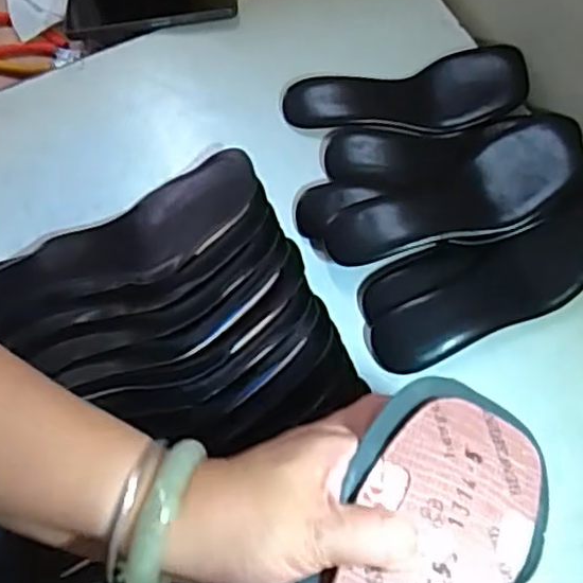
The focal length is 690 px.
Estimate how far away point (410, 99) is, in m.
0.609
